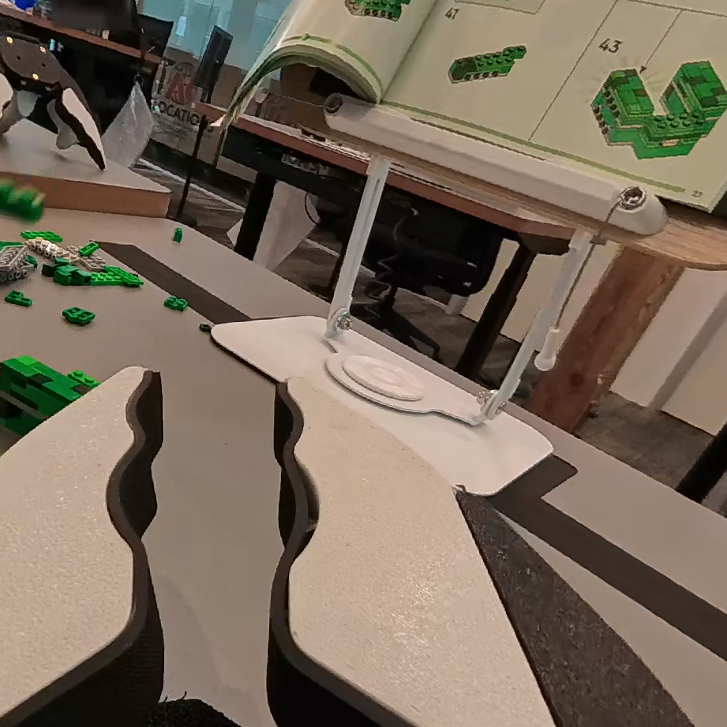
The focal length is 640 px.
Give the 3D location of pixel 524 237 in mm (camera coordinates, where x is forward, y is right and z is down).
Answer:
(1786, 369, -305)

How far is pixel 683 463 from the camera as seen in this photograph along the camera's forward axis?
3018mm

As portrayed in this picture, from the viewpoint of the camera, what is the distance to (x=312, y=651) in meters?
0.068

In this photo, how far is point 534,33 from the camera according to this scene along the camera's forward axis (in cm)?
40.5

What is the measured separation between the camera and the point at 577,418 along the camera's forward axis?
249.9cm

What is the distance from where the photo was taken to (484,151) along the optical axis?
389mm

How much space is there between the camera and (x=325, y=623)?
7.2 centimetres

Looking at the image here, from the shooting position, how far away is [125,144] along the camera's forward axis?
3.223 m

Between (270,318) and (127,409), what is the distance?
16.97 inches

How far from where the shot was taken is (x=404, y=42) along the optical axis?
417 mm

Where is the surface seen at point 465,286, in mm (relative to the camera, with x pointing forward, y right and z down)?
(2672, 346, -279)

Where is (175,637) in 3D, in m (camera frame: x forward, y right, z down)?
(0.194, -0.063, 0.091)

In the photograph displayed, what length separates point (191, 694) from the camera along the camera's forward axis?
17.7 centimetres
